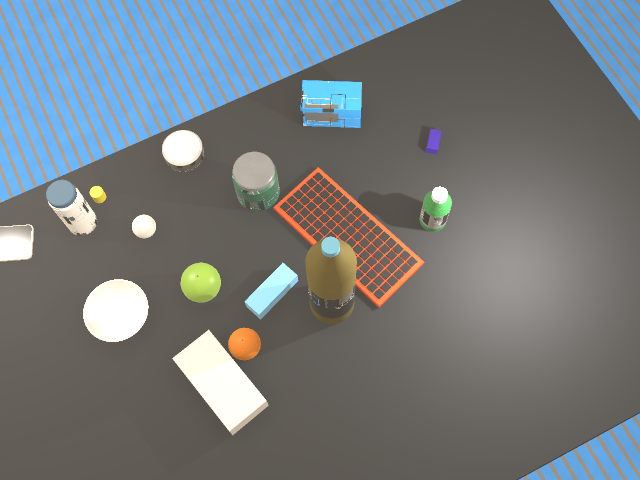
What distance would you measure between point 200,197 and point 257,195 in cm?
15.6

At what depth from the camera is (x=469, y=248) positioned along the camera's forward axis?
1.625 m

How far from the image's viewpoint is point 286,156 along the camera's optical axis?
171.1cm

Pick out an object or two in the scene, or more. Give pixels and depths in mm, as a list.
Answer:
- bowl (115, 310): 1588 mm
- jar (71, 207): 1533 mm

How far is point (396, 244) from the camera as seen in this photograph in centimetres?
161.6

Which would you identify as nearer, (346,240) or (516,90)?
(346,240)

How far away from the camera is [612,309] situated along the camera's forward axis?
5.156 feet

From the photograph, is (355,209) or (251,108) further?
(251,108)

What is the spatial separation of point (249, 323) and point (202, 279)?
129 millimetres

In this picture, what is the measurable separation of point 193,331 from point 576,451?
114.3 cm

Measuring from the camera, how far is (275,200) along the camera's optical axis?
1.657 meters

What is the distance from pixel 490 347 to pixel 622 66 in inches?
55.77

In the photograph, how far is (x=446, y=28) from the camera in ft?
5.980

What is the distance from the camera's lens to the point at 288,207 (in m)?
1.648

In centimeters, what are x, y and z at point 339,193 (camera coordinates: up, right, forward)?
(9.6, 4.0, 165.7)

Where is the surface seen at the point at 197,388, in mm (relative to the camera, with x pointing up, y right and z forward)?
(-274, -226, 1482)

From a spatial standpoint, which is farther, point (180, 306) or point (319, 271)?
point (180, 306)

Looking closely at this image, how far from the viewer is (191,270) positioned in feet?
5.078
